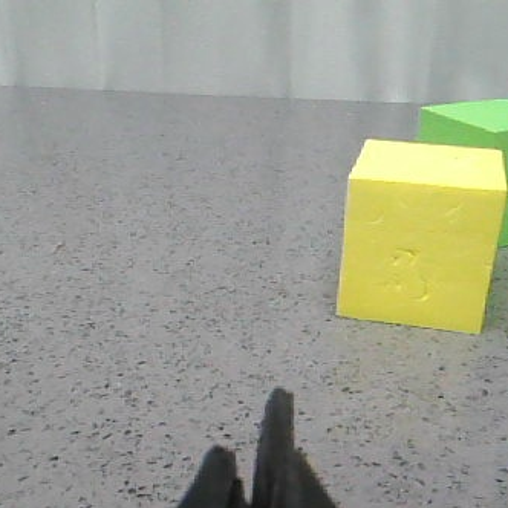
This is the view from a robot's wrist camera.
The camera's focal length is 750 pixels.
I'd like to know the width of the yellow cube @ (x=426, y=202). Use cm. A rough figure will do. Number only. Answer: 6
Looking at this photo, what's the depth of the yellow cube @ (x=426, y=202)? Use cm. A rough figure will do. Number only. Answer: 29
